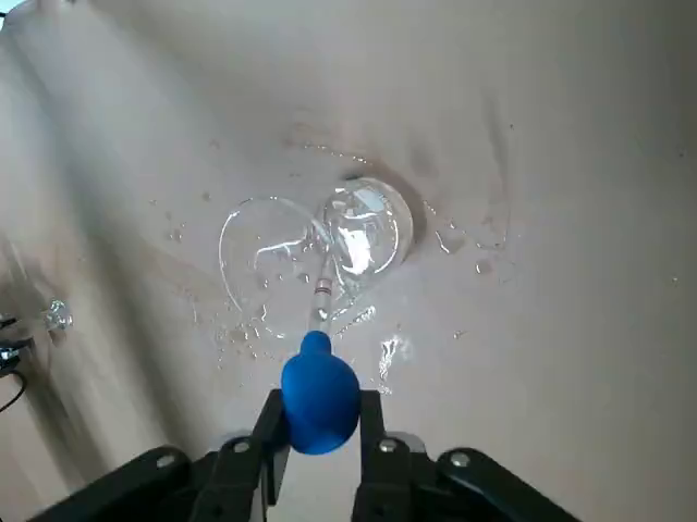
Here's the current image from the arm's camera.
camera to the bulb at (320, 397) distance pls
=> 13.5 centimetres
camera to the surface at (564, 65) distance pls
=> 25.4 centimetres
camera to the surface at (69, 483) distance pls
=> 86.1 centimetres
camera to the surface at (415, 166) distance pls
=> 31.7 centimetres
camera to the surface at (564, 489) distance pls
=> 33.3 centimetres
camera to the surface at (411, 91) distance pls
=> 30.3 centimetres
